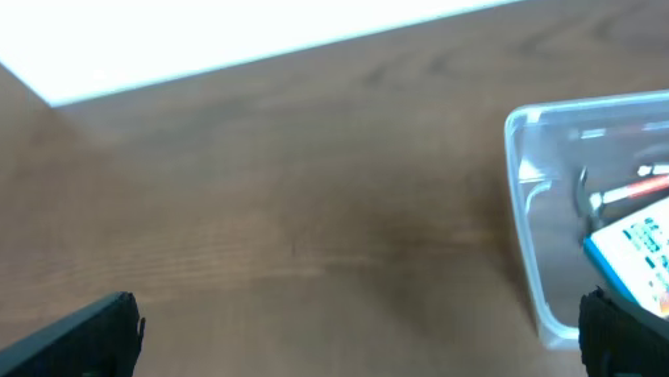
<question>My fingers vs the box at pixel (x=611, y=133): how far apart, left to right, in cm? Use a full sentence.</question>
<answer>Seen from the wrist camera, the box at pixel (x=611, y=133) is offset from the fingertips by 21.3cm right.</answer>
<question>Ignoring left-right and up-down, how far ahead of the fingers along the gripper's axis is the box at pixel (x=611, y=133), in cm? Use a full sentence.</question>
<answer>The gripper's remaining advance to be level with the box at pixel (x=611, y=133) is 27.6cm.</answer>
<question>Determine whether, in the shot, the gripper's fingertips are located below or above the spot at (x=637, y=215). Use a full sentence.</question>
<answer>The gripper's fingertips appear below the spot at (x=637, y=215) in the shot.</answer>
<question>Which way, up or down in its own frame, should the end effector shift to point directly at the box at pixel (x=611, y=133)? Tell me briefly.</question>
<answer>It's down in the gripper's frame.</answer>
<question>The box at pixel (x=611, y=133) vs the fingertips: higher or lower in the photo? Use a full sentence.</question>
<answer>In the photo, the box at pixel (x=611, y=133) appears higher than the fingertips.</answer>
